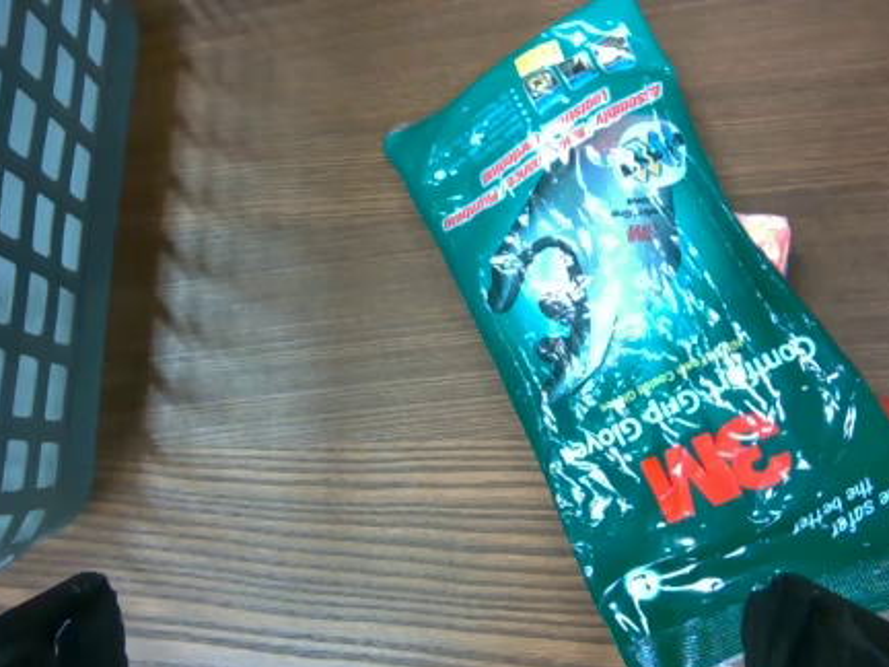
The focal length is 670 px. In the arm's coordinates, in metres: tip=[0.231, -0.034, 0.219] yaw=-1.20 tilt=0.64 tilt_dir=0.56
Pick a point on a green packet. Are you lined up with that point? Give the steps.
Green packet: pixel (733, 472)
Going straight down, the gripper lands at: (509, 525)
Error right in the image ~ 0.093 m
Error up in the image ~ 0.025 m
Image right, in the arm's axes = (cos(yaw), sin(yaw)) = (cos(-1.20), sin(-1.20)) = (0.362, -0.932)
Image up, in the arm's axes = (-sin(yaw), cos(yaw)) = (0.932, 0.362)
Move = error right * image right + error up * image up = 0.093 * (0.362, -0.932) + 0.025 * (0.932, 0.362) = (0.057, -0.078) m
Goal = tip + move = (0.231, -0.034) + (0.057, -0.078) = (0.288, -0.112) m
Distance to move = sqrt(0.057**2 + (-0.078)**2) = 0.097 m
Lined up (within 0.02 m)? 0.097 >= 0.02, so no
